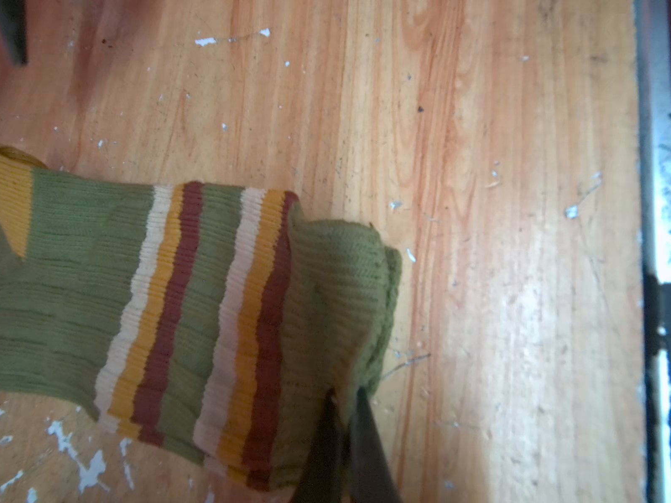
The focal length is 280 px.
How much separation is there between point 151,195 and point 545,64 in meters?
0.168

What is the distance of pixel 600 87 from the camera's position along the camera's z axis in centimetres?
9.4

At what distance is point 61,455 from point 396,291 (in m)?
0.162

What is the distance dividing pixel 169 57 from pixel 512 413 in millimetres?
209

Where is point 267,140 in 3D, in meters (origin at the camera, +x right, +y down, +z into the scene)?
(-0.030, -0.046, 0.125)

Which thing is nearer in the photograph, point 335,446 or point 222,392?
point 335,446

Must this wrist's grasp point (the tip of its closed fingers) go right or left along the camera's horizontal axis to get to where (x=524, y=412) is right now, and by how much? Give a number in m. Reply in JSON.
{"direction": "right", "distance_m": 0.058}

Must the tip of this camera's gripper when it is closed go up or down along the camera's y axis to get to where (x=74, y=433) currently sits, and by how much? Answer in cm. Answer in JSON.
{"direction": "down", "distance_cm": 2.7}

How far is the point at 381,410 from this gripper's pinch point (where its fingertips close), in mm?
15

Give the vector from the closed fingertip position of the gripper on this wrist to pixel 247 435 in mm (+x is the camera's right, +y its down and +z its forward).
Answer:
(-33, 13, 8)

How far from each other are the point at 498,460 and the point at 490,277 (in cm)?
5.3

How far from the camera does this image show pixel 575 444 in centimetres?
8.5

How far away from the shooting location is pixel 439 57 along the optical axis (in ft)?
0.361

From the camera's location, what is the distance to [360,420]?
0.078 metres

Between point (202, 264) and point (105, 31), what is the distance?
15.0cm

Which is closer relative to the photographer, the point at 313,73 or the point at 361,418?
the point at 361,418

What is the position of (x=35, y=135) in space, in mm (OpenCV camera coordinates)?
(-171, -62, 164)

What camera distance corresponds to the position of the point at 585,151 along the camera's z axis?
0.306 ft

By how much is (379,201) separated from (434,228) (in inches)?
0.90

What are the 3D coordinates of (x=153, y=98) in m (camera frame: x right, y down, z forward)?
(-0.093, -0.073, 0.145)

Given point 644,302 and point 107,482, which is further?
point 107,482

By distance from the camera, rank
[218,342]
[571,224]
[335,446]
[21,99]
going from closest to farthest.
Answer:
[335,446]
[571,224]
[218,342]
[21,99]

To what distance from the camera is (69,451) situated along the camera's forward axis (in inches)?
5.12

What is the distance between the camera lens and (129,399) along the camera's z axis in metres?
0.119

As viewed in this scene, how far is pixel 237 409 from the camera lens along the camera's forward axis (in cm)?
10.6

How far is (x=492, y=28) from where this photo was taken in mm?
106

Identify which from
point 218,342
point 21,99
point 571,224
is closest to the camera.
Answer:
point 571,224
